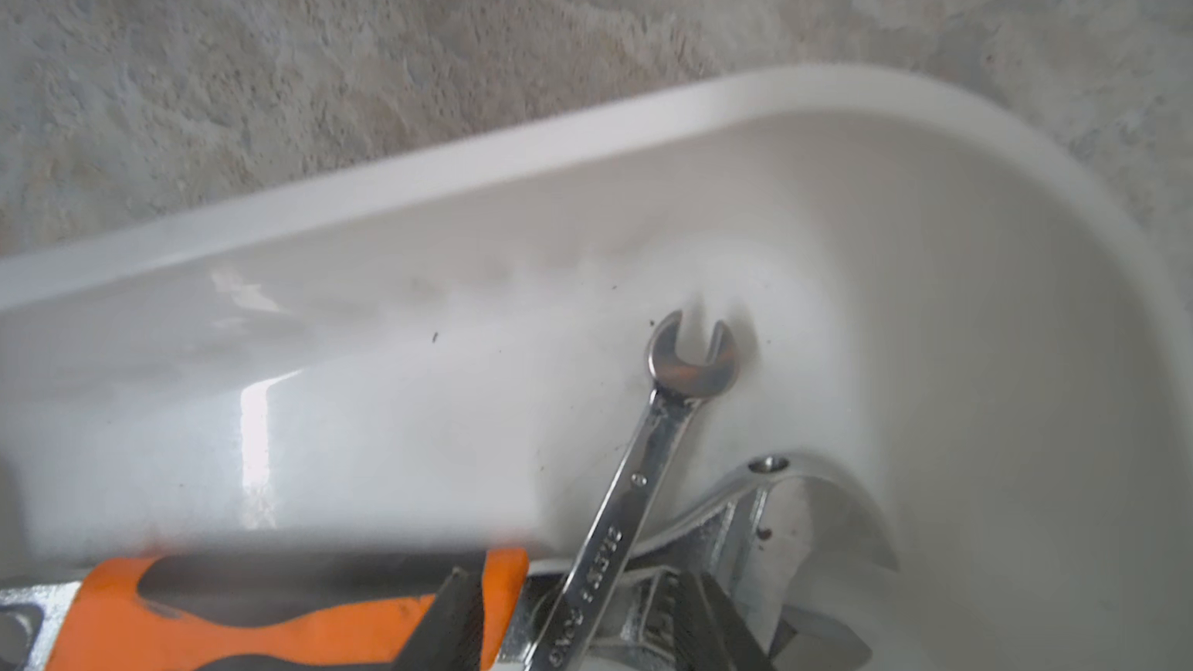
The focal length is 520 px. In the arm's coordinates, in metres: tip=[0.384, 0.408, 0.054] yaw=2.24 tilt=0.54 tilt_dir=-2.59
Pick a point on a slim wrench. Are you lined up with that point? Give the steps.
Slim wrench: at (628, 492)
Spot straight below the gripper: (580, 532)
Error right in the image ~ 0.011 m
Error up in the image ~ 0.008 m
Image right, in the arm's axes = (cos(yaw), sin(yaw)) = (cos(2.24), sin(2.24)) = (-0.620, 0.784)
Image up, in the arm's axes = (-sin(yaw), cos(yaw)) = (-0.784, -0.620)
Move = error right * image right + error up * image up = 0.011 * (-0.620, 0.784) + 0.008 * (-0.784, -0.620) = (-0.013, 0.004) m
Goal = tip + move = (0.384, 0.408) + (-0.013, 0.004) = (0.371, 0.412) m
Length of the move = sqrt((-0.013)**2 + 0.004**2) = 0.014 m
Lined up (within 0.02 m)? 0.014 < 0.02, so yes
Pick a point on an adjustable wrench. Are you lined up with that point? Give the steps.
Adjustable wrench: at (276, 635)
Spot straight below the gripper: (580, 532)
Error right in the image ~ -0.062 m
Error up in the image ~ -0.015 m
Image right, in the arm's axes = (cos(yaw), sin(yaw)) = (cos(2.24), sin(2.24)) = (-0.620, 0.784)
Image up, in the arm's axes = (-sin(yaw), cos(yaw)) = (-0.784, -0.620)
Move = error right * image right + error up * image up = -0.062 * (-0.620, 0.784) + (-0.015) * (-0.784, -0.620) = (0.050, -0.039) m
Goal = tip + move = (0.384, 0.408) + (0.050, -0.039) = (0.434, 0.369) m
Length of the move = sqrt(0.050**2 + (-0.039)**2) = 0.063 m
Lined up (within 0.02 m)? 0.063 >= 0.02, so no
